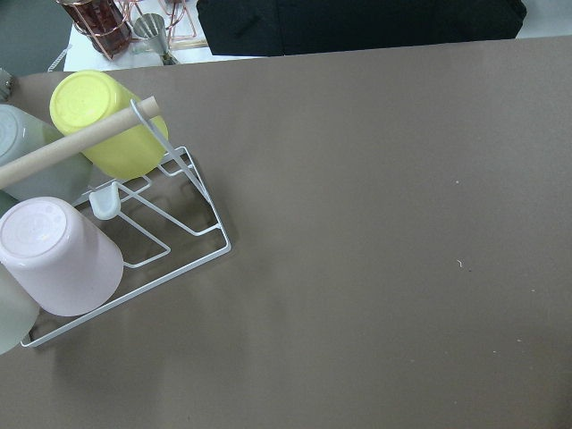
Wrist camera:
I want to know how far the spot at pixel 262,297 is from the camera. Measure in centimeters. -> 41.5 cm
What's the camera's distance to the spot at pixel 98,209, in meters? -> 0.286 m
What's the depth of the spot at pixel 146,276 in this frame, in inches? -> 17.0 in
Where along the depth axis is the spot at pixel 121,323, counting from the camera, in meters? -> 0.420 m
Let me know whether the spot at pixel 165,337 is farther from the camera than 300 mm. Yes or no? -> yes
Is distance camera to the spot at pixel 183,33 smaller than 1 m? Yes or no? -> yes
